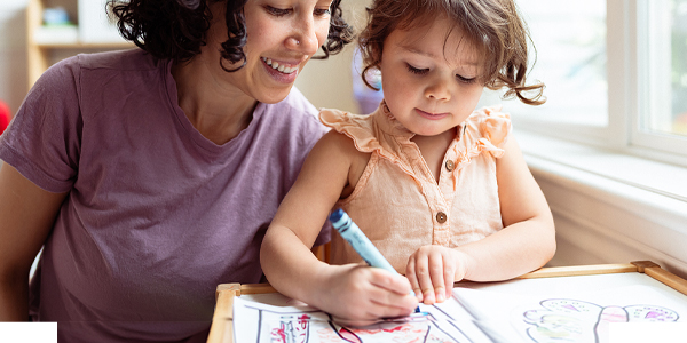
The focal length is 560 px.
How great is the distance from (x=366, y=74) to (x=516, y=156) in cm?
31

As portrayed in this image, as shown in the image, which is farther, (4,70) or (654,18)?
(4,70)

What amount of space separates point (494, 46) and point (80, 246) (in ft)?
2.38

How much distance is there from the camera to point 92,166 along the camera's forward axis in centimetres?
89

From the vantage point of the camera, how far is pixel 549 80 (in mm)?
1781

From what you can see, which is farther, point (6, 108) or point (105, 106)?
point (6, 108)

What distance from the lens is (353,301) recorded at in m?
0.58

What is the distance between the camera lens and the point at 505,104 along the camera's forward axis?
6.14ft

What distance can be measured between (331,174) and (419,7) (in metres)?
0.27

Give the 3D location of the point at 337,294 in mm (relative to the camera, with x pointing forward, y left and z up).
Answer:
(599, 7, -132)

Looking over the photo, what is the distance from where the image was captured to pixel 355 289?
58 centimetres

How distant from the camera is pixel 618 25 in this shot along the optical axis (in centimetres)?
116

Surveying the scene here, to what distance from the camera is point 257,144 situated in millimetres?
974

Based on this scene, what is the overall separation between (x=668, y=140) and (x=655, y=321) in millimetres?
584

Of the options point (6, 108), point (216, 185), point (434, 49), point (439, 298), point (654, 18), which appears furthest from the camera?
point (6, 108)

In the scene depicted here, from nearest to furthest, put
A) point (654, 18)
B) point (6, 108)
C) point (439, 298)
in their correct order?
point (439, 298) → point (654, 18) → point (6, 108)

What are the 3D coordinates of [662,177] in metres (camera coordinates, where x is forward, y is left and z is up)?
(0.92, -0.53, -0.01)

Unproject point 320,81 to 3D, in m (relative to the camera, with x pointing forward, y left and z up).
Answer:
(2.22, 0.09, 0.36)

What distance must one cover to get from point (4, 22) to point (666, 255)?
8.14 ft

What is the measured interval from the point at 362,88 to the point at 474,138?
2.98 ft

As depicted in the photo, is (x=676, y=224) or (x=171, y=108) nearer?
(x=676, y=224)

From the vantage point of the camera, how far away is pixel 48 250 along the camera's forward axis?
0.99 m

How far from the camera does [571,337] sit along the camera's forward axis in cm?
57
